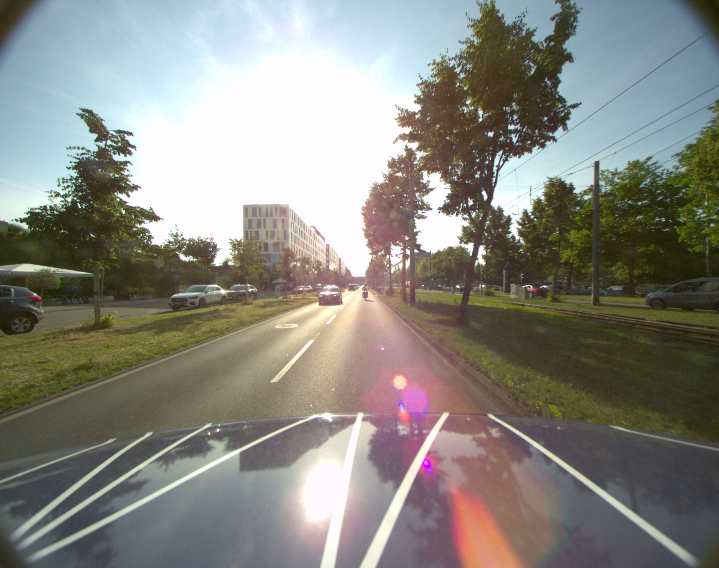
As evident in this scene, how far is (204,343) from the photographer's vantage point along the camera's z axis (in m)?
7.37

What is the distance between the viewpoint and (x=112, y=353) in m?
6.19

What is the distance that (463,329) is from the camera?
7908 millimetres

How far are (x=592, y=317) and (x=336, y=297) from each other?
615 inches

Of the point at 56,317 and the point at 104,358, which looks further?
the point at 56,317

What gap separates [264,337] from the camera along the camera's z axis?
8309mm

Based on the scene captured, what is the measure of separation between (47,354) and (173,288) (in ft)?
107

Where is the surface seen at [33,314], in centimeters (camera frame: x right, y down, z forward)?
(-1058, 88, 817)

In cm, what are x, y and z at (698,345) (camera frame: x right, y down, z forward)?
(795, 139, 594)

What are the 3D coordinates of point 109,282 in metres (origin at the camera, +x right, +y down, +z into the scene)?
(-27.63, -0.45, 27.79)

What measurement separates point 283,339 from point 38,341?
6.98 meters

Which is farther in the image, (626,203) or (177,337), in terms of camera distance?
(626,203)

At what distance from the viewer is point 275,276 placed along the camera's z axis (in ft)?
245

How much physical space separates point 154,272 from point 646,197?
181 feet

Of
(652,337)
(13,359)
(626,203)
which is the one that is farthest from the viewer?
(626,203)

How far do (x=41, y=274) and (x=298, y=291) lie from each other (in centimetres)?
2807

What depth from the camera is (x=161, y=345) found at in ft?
22.7

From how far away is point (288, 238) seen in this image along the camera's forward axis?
74339 millimetres

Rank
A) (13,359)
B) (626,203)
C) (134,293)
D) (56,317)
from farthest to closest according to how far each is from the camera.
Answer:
(626,203) → (134,293) → (56,317) → (13,359)

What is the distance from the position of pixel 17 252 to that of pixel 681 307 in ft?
168

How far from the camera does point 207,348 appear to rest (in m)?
7.09

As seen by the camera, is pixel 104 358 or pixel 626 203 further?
pixel 626 203

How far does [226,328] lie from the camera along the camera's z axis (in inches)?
374
